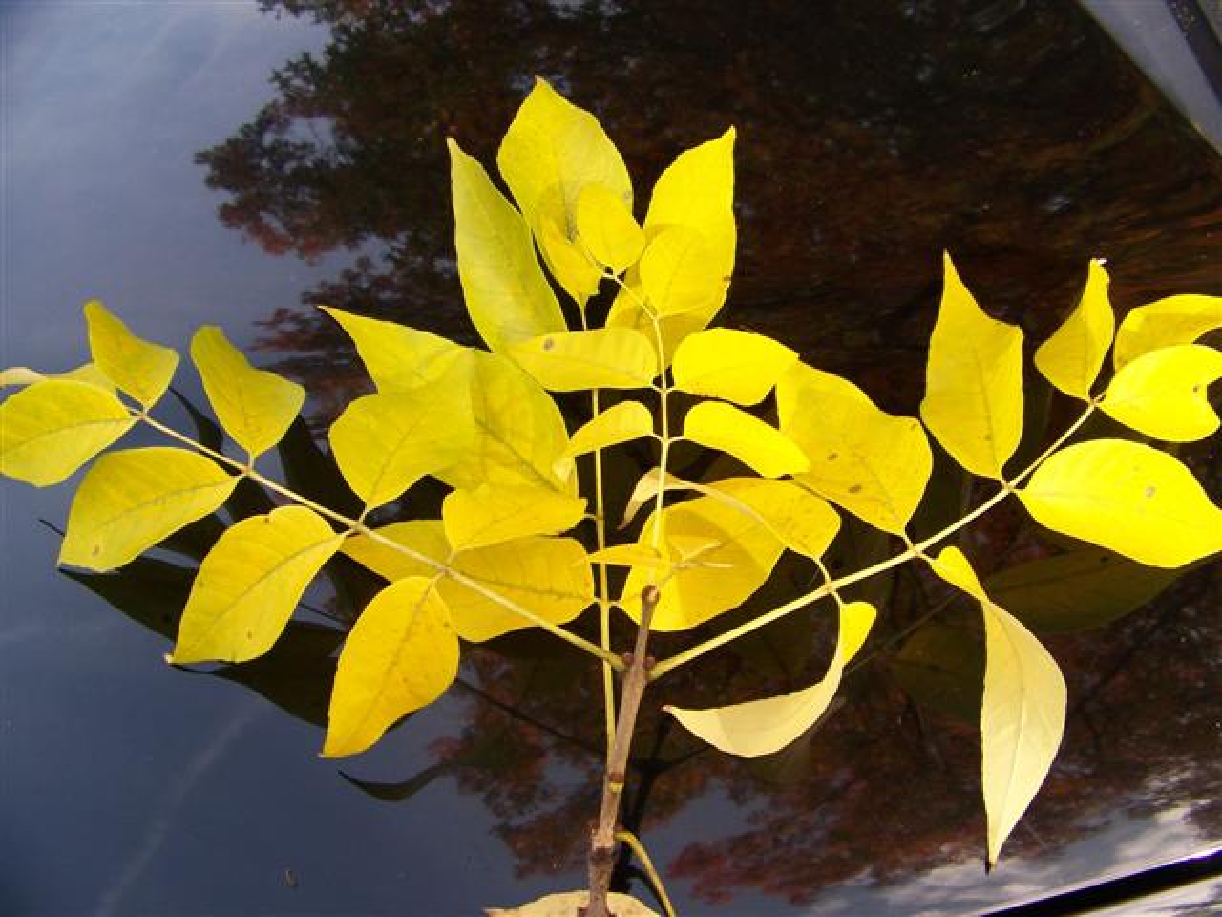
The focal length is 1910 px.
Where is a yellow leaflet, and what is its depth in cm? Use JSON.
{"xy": [1011, 705], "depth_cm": 57.8}
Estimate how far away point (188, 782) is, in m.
0.647
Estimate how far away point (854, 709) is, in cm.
65.2
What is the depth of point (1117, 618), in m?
0.676
